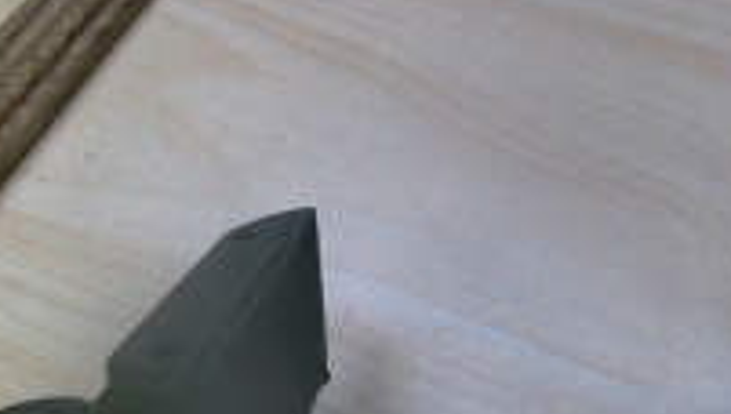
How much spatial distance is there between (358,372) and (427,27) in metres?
0.064

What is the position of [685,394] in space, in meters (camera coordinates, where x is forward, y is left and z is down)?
(0.101, -0.043, 0.025)

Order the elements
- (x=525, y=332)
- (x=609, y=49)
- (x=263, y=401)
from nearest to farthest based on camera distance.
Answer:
(x=263, y=401) < (x=525, y=332) < (x=609, y=49)

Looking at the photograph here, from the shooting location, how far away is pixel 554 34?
0.445ft

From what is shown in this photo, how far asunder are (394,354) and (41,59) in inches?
3.35

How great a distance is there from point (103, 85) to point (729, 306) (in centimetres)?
11.3

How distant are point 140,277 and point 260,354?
5.5 centimetres

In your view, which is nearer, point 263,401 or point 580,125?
point 263,401

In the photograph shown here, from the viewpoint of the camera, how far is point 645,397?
10.2 cm

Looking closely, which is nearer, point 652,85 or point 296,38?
point 652,85

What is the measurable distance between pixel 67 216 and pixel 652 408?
96 mm

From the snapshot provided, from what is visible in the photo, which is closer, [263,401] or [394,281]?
[263,401]

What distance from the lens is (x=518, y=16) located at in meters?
0.139

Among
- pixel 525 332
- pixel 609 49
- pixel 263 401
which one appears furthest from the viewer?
pixel 609 49

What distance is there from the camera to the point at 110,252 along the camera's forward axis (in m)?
0.132

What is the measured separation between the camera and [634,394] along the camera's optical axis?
0.338 ft

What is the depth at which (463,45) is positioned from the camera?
138mm

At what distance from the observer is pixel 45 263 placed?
0.438 ft

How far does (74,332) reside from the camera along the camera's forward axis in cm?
12.6

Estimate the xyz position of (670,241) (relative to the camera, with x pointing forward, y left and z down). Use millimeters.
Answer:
(112, -46, 5)

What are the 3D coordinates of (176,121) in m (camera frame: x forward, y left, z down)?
(0.142, 0.031, -0.015)

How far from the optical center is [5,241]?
0.137m
